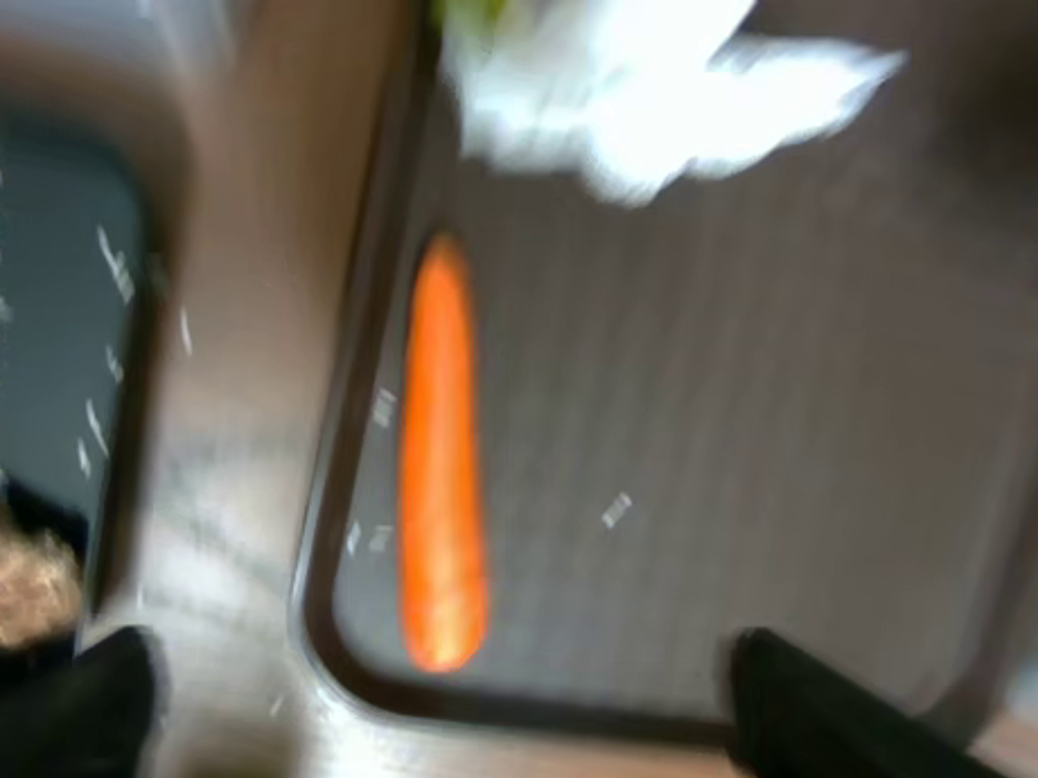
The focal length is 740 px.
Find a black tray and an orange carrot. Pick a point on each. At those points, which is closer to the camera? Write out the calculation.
Black tray: at (786, 350), depth ≈ 28.5 cm
Orange carrot: at (438, 485), depth ≈ 24.8 cm
Depths: 24.8 < 28.5
Closer: orange carrot
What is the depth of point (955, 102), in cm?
28.3
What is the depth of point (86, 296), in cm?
24.2
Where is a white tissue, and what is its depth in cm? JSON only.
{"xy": [614, 89], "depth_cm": 22.9}
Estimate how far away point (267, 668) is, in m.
0.269
